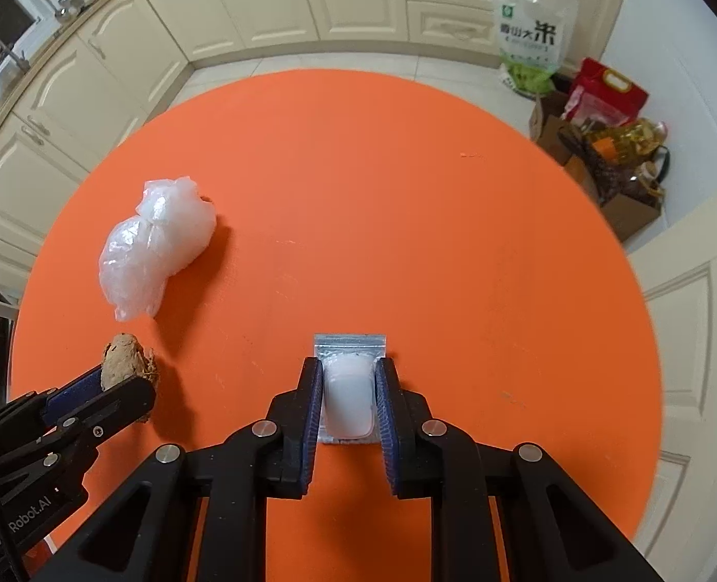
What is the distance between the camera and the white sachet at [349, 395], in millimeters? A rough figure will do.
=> 113 millimetres
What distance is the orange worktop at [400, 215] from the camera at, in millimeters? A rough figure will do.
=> 161 millimetres
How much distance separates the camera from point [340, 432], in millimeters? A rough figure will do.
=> 112 millimetres
